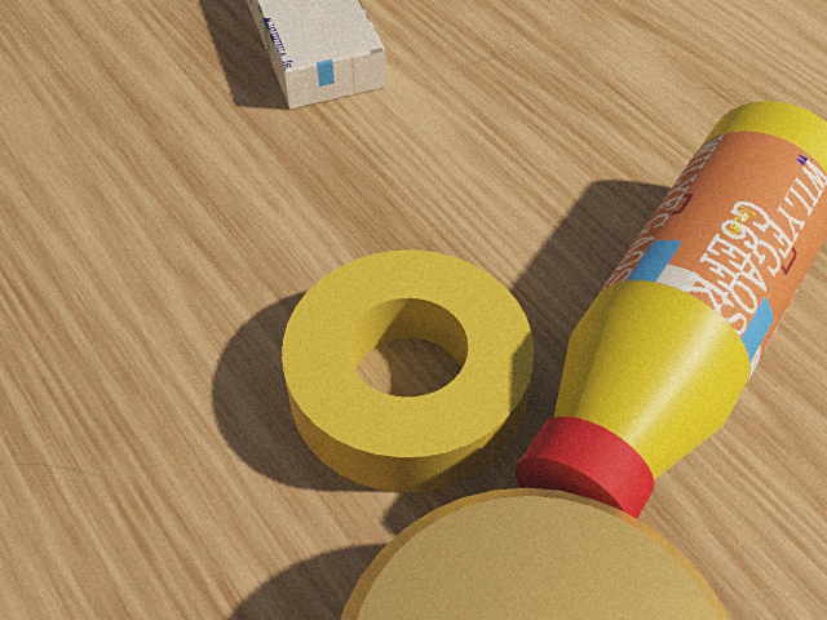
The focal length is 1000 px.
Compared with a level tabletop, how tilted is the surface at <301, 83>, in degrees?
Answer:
~90 degrees.
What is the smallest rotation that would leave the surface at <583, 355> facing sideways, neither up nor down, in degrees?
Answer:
~36 degrees.
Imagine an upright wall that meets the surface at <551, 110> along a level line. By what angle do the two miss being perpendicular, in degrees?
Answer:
~0 degrees.
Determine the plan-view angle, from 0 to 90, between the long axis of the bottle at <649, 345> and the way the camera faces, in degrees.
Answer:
~34 degrees.
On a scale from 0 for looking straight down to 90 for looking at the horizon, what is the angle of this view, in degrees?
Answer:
~37 degrees.
